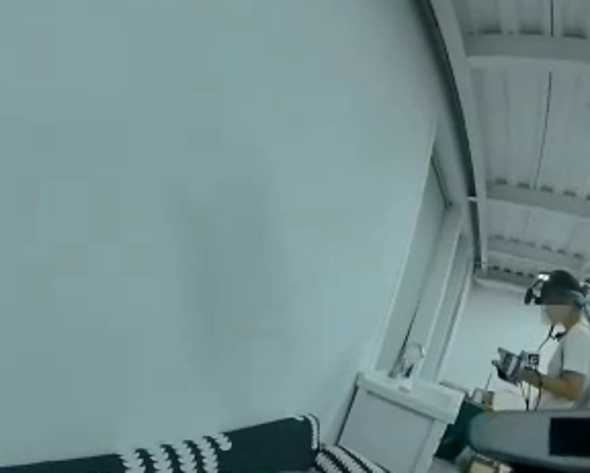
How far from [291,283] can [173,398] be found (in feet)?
1.508

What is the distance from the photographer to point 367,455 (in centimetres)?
120.2

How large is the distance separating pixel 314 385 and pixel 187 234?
799 millimetres

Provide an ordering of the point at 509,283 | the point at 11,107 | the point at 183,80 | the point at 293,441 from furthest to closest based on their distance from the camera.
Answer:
the point at 509,283, the point at 293,441, the point at 183,80, the point at 11,107

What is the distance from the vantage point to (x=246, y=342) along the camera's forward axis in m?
0.765

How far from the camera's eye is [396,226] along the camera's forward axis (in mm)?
1522

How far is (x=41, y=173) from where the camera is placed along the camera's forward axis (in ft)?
1.269

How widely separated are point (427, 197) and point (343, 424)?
190.6 cm

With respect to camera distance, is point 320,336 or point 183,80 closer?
point 183,80

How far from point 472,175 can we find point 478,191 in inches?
7.37

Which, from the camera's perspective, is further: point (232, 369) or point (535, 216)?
point (535, 216)

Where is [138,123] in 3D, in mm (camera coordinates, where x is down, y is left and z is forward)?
(-206, 264, 507)

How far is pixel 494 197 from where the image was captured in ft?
9.696

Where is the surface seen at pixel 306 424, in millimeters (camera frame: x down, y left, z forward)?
(664, -51, 964)

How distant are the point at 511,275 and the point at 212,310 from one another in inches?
214.54

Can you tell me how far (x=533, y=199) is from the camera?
2740mm

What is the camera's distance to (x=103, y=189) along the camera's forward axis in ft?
1.531

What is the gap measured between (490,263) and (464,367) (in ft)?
5.783

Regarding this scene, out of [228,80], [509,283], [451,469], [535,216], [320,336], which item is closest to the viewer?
[228,80]

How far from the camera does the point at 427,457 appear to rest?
1.083 meters

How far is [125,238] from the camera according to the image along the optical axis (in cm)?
50.3

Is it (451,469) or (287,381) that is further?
(451,469)

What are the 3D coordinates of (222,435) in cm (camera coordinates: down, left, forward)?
(52.4, 19.2, 69.4)
